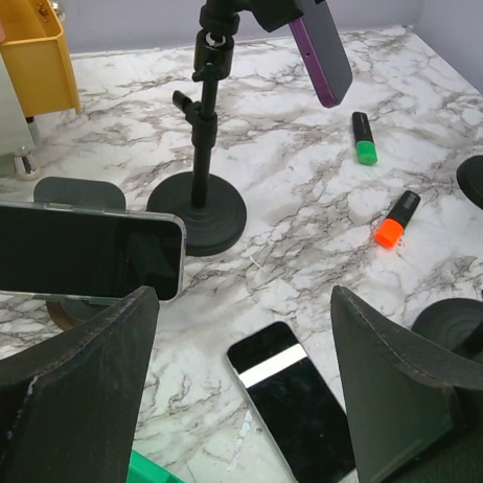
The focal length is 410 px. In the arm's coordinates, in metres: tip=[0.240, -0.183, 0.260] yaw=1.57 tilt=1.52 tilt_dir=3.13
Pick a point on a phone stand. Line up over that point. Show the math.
Phone stand: pixel (211, 208)
Where the gripper would land: (198, 439)
Error right in the picture: about -0.008 m (measured in the arm's xy plane; from this camera angle, the point appears right of the landing spot)
Error up in the picture: about 0.234 m
Picture right, in the arm's axes = (cos(yaw), sin(yaw)) = (cos(1.57), sin(1.57)) = (0.001, 1.000)
Picture up, in the arm's axes = (-sin(yaw), cos(yaw)) = (-1.000, 0.001)
Move = error right * picture right + error up * picture up = -0.008 * (0.001, 1.000) + 0.234 * (-1.000, 0.001) = (-0.234, -0.008) m
Target = tip + move = (0.240, -0.183) + (-0.234, -0.008) = (0.006, -0.191) m
Length of the move = sqrt((-0.234)^2 + (-0.008)^2) = 0.234 m
Lined up to begin with (within 0.02 m)? 0.234 >= 0.02, so no
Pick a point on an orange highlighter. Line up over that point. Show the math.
Orange highlighter: pixel (395, 224)
Where the gripper would land: (198, 439)
Error right in the picture: about 0.217 m
Error up in the picture: about 0.247 m
Picture right, in the arm's axes = (cos(yaw), sin(yaw)) = (cos(1.57), sin(1.57)) = (0.001, 1.000)
Picture up, in the arm's axes = (-sin(yaw), cos(yaw)) = (-1.000, 0.001)
Move = error right * picture right + error up * picture up = 0.217 * (0.001, 1.000) + 0.247 * (-1.000, 0.001) = (-0.247, 0.217) m
Target = tip + move = (0.240, -0.183) + (-0.247, 0.217) = (-0.007, 0.034) m
Length of the move = sqrt((-0.247)^2 + 0.217^2) = 0.329 m
Lined up to begin with (within 0.02 m)? 0.329 >= 0.02, so no
